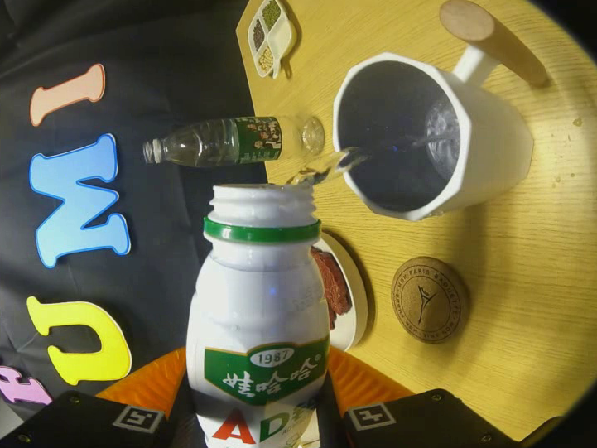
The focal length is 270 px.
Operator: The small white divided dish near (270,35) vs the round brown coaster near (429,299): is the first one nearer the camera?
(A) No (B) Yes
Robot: (A)
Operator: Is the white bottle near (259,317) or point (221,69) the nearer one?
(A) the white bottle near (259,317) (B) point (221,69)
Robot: (A)
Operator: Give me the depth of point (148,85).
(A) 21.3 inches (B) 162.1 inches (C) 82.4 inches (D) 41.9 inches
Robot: (A)
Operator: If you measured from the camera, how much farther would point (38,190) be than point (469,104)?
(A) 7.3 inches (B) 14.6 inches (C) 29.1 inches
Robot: (B)
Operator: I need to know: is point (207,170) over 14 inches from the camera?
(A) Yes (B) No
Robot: (A)
